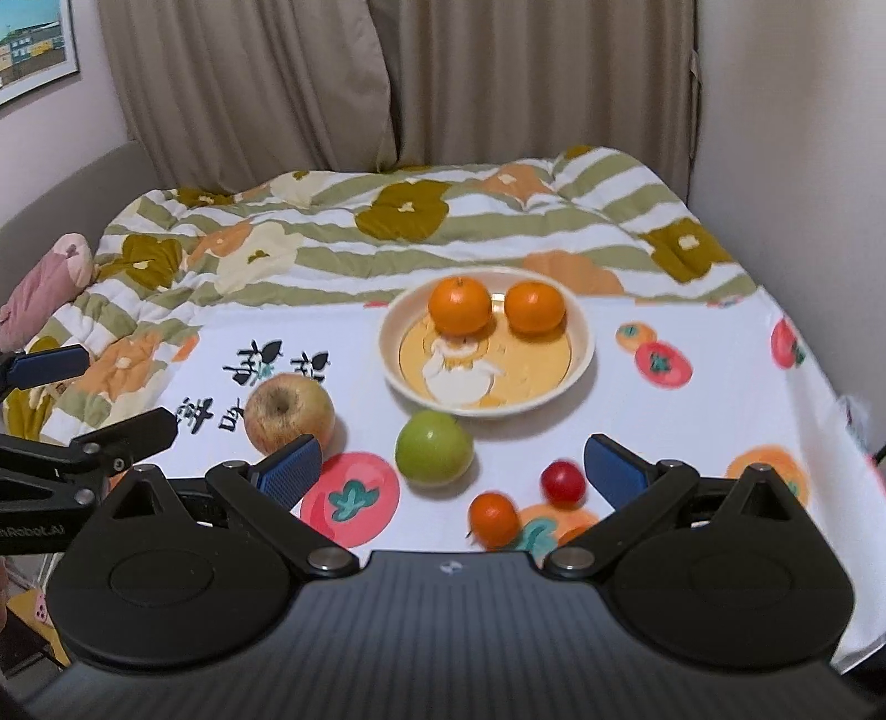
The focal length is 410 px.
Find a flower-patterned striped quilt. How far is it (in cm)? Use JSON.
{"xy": [588, 218], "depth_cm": 85.6}
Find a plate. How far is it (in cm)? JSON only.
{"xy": [493, 373], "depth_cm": 36.4}
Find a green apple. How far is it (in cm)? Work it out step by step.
Location: (435, 451)
Endpoints: (397, 439), (472, 458)
Size in pixels = sqrt((472 - 397)**2 + (458 - 439)**2) = 77 px
True size ~ 5.4 cm
Distance from the camera = focal length * true size / size in pixels = 410 * 5.4 / 77 = 28.8 cm
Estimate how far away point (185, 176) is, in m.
1.361
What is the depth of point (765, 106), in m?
0.697
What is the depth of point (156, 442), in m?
0.132
